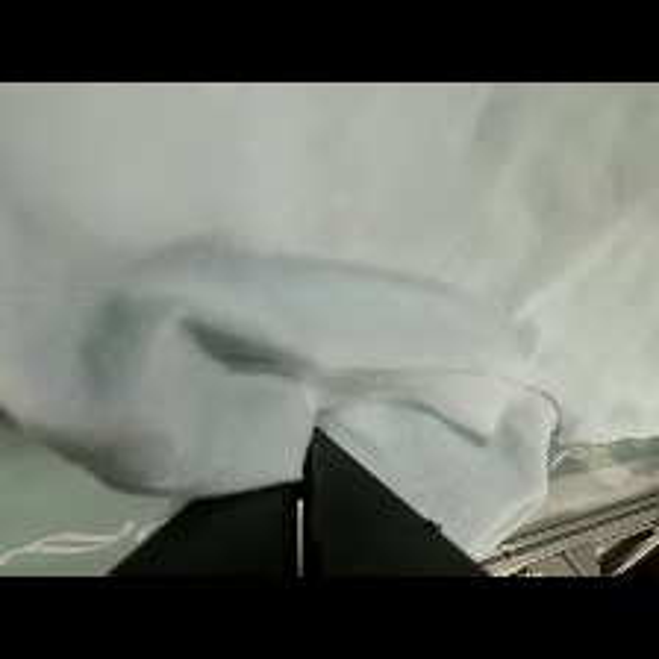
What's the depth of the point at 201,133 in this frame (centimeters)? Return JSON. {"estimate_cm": 10.3}
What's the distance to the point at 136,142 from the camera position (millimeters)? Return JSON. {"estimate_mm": 99}
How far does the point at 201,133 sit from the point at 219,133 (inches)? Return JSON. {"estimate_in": 0.1}
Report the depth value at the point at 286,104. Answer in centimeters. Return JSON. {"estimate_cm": 10.7}
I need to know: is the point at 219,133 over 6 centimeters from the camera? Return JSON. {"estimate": true}
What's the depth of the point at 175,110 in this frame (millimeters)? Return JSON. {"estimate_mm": 99}
